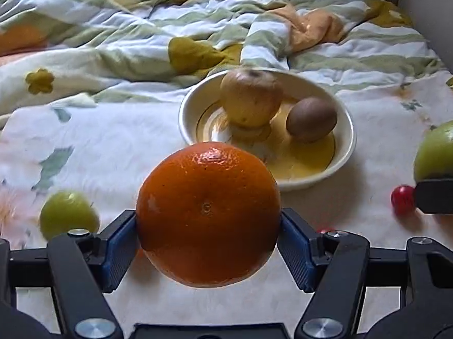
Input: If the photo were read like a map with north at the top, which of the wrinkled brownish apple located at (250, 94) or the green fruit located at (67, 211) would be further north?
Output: the wrinkled brownish apple
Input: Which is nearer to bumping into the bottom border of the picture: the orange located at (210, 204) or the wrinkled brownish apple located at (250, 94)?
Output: the orange
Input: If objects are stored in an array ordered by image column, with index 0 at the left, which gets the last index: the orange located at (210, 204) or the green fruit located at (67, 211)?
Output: the orange
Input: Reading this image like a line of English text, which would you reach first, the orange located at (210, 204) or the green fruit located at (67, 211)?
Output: the green fruit
